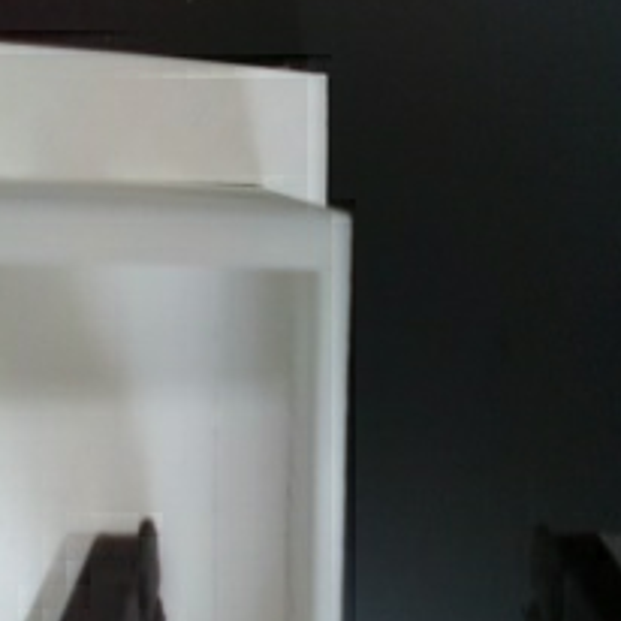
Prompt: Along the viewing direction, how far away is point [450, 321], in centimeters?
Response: About 20 centimeters.

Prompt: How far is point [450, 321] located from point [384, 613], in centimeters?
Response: About 8 centimeters.

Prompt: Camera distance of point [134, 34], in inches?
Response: About 6 inches.

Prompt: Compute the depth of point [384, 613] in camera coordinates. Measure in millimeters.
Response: About 206 millimeters.

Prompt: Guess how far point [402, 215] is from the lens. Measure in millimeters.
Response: About 192 millimeters.

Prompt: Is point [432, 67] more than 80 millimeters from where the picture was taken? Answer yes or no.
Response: Yes.

